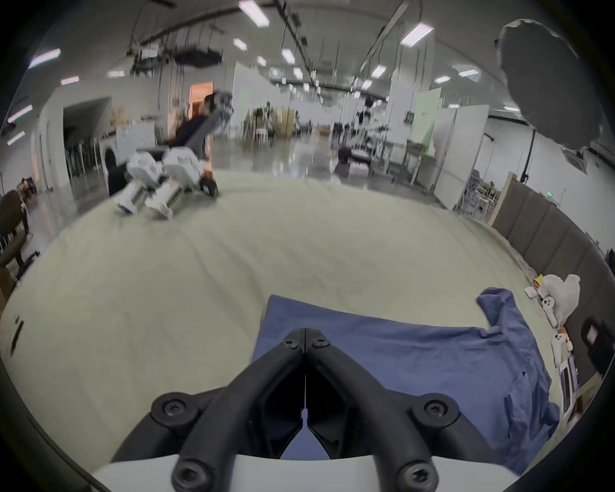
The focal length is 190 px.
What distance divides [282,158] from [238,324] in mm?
3898

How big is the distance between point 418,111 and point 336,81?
351.4cm

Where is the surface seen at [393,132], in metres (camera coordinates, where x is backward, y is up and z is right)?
(-4.403, 3.224, 2.462)

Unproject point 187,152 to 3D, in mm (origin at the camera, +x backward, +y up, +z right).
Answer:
(-396, 248, -316)

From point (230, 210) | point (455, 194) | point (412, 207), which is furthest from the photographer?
point (455, 194)

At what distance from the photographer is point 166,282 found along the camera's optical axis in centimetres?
23.3

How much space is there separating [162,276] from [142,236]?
0.529 feet

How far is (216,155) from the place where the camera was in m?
3.549

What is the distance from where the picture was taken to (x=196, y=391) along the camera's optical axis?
0.131 m

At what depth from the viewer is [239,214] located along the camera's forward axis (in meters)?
0.426

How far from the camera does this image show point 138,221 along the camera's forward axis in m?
0.356

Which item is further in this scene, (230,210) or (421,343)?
(230,210)

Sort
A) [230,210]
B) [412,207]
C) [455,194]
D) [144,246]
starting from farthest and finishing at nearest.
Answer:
[455,194] → [412,207] → [230,210] → [144,246]

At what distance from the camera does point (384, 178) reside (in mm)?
3309

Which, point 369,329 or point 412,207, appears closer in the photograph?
point 369,329

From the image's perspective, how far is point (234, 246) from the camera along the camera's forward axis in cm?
32.8

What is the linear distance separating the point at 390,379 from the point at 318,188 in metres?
0.609

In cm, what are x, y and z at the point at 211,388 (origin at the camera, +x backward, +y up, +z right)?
(-13.8, -14.3, -9.6)

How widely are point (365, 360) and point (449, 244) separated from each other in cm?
48.1

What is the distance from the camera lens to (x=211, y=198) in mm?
489

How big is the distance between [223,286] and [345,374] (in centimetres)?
23.0

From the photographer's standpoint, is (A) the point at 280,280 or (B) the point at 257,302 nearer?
(B) the point at 257,302

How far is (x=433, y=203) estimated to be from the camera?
258.8 centimetres
